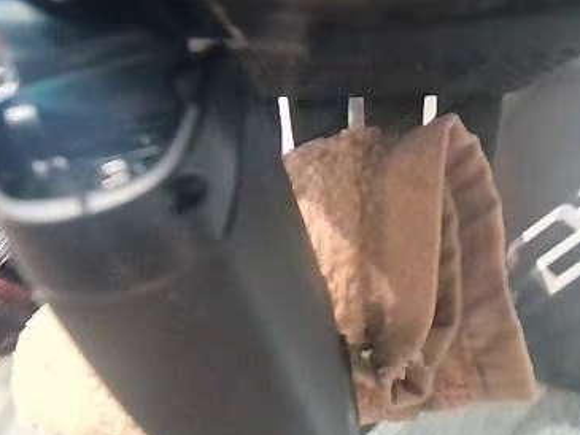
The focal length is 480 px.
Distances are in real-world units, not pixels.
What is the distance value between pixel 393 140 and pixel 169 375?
2.19 inches

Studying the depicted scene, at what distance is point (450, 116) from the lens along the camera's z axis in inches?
3.47

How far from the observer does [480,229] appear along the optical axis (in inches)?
3.52

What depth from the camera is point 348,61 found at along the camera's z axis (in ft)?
0.189

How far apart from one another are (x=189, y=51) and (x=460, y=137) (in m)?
0.055

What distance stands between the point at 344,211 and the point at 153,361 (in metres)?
0.043

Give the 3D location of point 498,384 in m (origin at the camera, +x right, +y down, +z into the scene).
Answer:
(0.042, 0.034, 0.091)

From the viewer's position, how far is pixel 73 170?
0.053 meters

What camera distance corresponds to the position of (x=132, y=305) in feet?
0.185

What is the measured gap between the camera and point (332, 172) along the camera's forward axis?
94mm

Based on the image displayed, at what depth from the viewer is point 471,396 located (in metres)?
0.091

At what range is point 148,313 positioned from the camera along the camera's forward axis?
0.188ft

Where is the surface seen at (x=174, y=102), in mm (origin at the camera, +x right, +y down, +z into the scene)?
(-12, -12, 51)

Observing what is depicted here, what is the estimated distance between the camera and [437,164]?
0.269 ft

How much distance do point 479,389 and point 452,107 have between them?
0.057m

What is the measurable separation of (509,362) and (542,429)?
416 mm

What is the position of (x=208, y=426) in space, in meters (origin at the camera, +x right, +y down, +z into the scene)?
(-0.012, 0.031, 0.071)

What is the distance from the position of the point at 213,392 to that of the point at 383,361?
0.031m
